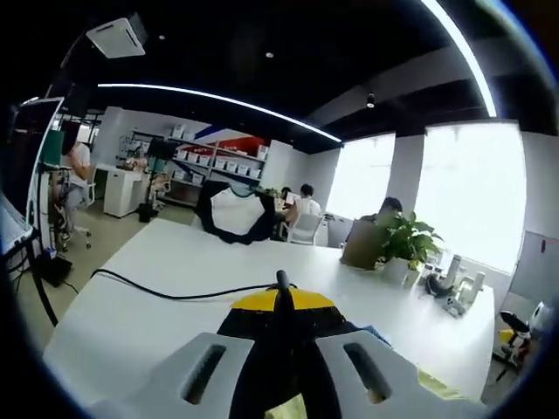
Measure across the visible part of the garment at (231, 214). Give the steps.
True span ≈ 45.9 cm
Endpoints: (197, 204), (273, 226)
Span in pixels = sqrt((273 - 197)^2 + (226 - 204)^2) = 79 px
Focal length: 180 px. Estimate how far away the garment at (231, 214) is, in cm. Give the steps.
Distance from the camera = focal length * true span / span in pixels = 180 * 45.9 / 79 = 104.6 cm
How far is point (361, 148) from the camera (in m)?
3.661
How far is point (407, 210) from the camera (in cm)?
231.1
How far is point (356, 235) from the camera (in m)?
0.933
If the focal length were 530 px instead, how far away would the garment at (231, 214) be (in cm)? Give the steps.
Distance from the camera = focal length * true span / span in pixels = 530 * 45.9 / 79 = 307.9 cm
